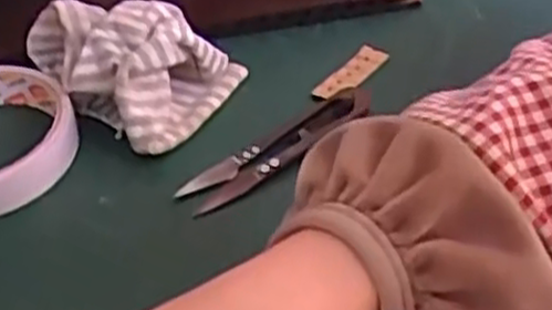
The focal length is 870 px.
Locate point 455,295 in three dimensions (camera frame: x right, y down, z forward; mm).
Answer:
(47, 37, 229)

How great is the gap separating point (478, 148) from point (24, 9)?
12.74 inches

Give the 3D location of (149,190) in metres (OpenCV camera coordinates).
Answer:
(-0.055, 0.016, 0.381)

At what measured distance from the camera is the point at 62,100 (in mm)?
402

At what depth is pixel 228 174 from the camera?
14.93 inches

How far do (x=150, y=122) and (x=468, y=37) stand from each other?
0.627 feet

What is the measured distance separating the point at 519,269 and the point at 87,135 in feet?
0.780

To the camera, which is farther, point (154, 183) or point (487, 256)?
point (154, 183)

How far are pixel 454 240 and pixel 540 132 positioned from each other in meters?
0.055

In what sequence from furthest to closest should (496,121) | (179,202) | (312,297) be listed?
(179,202)
(496,121)
(312,297)

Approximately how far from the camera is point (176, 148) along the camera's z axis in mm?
397

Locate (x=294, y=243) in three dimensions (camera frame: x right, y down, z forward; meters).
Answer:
(0.005, 0.024, 0.242)

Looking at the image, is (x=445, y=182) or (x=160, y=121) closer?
(x=445, y=182)

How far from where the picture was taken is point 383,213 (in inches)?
9.20

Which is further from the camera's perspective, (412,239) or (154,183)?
(154,183)

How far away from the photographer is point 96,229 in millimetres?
367

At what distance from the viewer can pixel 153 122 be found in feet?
1.265

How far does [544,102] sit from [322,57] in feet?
0.662

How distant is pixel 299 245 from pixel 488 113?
7.1cm

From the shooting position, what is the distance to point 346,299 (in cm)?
22.5

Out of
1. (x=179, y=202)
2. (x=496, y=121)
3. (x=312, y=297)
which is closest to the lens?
(x=312, y=297)

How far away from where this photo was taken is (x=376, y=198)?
0.782 feet

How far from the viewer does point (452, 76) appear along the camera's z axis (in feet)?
1.601
